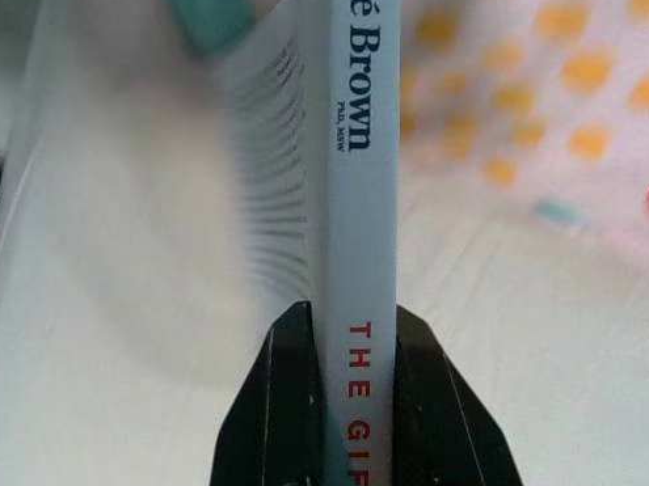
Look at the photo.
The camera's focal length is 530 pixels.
Pixel x=552, y=198 vs pixel x=502, y=442, which is nearer the lens?
Answer:
pixel x=502, y=442
Pixel x=253, y=432 vs pixel x=302, y=305, which is nearer the lens?
Answer:
pixel x=253, y=432
What is the distance between the camera and the thin white book seen at x=353, y=136? (Unit: centimetres) Digits only.
Answer:
7.6
Give the 3D distance separating pixel x=270, y=383 and the thin white book seen at x=353, y=136. (Unit: centimetres) Digits only.
Answer:
3.7
